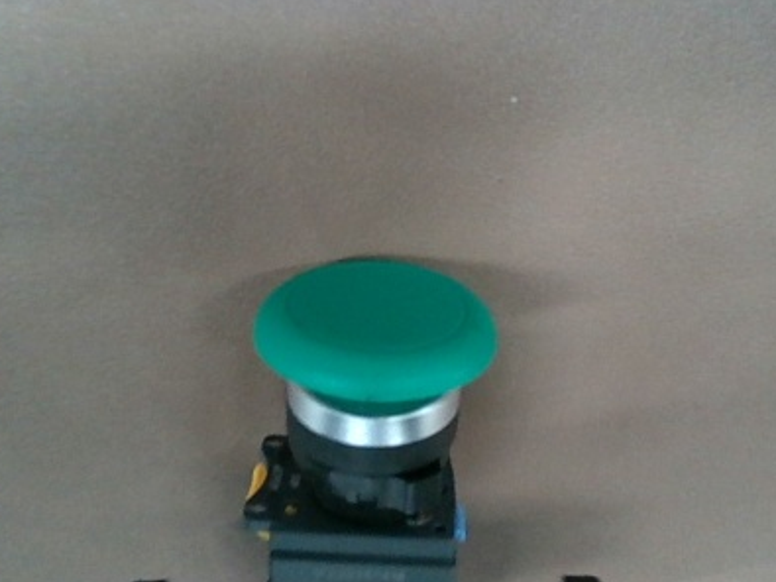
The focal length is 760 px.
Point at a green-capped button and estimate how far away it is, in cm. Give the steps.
Location: (386, 335)
Edges: (254, 335), (496, 335)
Size in pixels = 496 − 254 = 242 px
Physical size ≈ 3.8 cm
Distance from the camera = focal length × physical size ÷ size in pixels = 760 × 3.8 ÷ 242 = 11.9 cm
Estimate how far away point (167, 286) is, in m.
0.138
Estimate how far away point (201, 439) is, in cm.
15.2
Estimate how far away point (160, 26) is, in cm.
11.9
